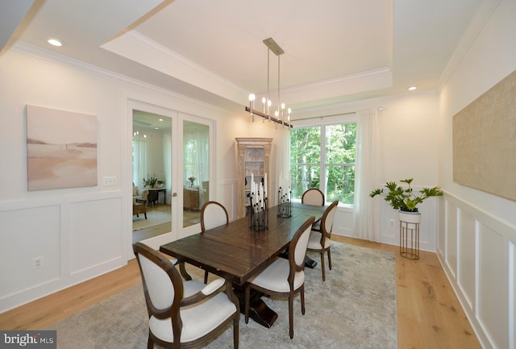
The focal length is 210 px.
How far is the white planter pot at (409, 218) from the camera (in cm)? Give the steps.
Opposite edges: (398, 216), (420, 218)
Physical span ≈ 34.0 cm
Span in pixels = √((420 − 398)² + (218 − 216)²) = 22 px
Depth = focal length × physical span ÷ span in pixels = 210 × 34.0 ÷ 22 = 324.5 cm
